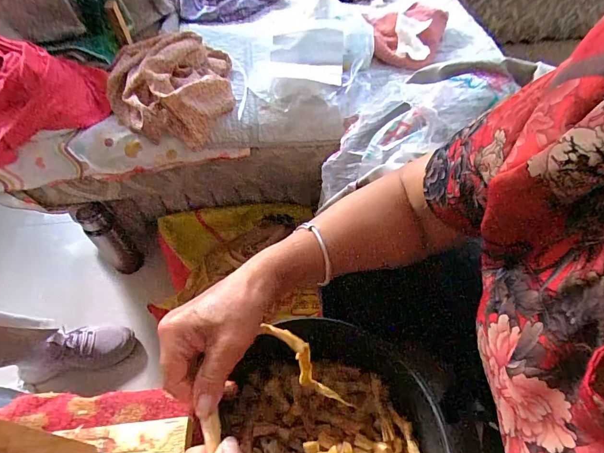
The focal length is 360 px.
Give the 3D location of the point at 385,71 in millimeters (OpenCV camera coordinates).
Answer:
(170, -314, 732)

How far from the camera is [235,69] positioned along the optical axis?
75.8 centimetres

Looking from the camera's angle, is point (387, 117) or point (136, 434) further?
point (387, 117)

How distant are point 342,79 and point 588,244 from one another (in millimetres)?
568

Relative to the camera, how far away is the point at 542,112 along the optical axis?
21.8 centimetres

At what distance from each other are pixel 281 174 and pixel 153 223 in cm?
42.5

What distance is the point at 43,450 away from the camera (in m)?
0.27

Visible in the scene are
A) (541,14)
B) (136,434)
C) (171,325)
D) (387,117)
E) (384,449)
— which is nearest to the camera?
(171,325)

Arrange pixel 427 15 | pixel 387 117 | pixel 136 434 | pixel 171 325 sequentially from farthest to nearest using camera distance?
pixel 427 15
pixel 387 117
pixel 136 434
pixel 171 325

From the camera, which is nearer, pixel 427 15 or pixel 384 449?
pixel 384 449

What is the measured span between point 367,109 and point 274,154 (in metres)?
0.23

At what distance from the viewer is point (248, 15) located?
941 millimetres

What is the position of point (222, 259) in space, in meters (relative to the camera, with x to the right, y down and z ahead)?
(-0.212, 0.087, 0.953)

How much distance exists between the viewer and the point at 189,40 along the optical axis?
696 millimetres

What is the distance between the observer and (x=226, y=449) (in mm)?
246

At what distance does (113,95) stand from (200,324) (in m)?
0.61

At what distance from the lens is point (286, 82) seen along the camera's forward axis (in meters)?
0.67

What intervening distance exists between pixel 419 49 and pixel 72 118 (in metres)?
0.71

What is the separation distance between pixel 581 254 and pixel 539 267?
0.113ft

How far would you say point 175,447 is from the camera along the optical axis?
1.063 feet

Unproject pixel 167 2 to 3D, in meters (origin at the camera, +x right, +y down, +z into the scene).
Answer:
(-0.340, -0.565, 0.913)

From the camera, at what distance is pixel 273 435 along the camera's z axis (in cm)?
50.0

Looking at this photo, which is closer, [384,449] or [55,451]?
[55,451]
